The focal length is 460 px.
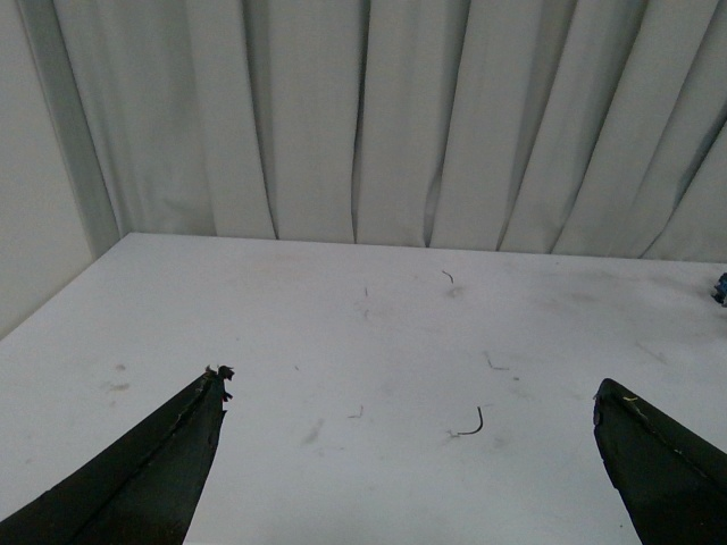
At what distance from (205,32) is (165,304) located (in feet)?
1.086

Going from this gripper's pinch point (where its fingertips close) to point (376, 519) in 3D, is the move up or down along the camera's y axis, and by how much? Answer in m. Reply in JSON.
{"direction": "down", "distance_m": 0.161}

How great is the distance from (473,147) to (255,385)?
1.350ft

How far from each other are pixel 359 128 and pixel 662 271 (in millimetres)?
507

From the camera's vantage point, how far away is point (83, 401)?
428 mm

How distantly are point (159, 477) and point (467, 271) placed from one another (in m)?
0.620

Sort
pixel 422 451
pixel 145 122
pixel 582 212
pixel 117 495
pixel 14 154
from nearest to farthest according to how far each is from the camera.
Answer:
pixel 117 495 < pixel 422 451 < pixel 14 154 < pixel 145 122 < pixel 582 212

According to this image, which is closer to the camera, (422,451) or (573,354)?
(422,451)

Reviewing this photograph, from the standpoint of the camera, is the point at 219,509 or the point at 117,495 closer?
the point at 117,495

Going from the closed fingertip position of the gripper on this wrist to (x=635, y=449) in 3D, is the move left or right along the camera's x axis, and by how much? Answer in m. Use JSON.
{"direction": "right", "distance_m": 0.043}

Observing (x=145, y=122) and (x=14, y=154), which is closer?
(x=14, y=154)

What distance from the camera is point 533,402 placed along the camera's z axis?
0.450m

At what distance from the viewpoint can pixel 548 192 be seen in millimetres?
648

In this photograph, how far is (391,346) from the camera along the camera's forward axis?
20.29 inches

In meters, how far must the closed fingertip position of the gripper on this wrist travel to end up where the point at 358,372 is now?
0.383

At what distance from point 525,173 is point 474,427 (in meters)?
0.375

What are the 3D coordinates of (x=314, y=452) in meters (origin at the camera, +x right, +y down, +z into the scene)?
(-0.043, 0.149, 0.388)

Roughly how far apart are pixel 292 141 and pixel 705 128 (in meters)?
0.536

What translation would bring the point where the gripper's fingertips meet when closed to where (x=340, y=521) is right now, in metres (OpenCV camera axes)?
(-0.027, 0.161, 0.236)

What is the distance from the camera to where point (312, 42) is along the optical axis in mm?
540

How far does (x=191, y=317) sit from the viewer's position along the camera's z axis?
21.56 inches

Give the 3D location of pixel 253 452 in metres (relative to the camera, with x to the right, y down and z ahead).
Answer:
(-0.094, 0.148, 0.385)

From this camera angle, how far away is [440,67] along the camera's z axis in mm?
555

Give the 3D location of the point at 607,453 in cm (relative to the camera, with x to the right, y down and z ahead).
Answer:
(5.1, 3.7, 9.5)

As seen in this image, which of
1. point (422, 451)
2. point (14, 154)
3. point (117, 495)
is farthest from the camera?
point (14, 154)

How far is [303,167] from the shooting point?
635 millimetres

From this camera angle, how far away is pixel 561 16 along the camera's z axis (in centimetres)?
52.3
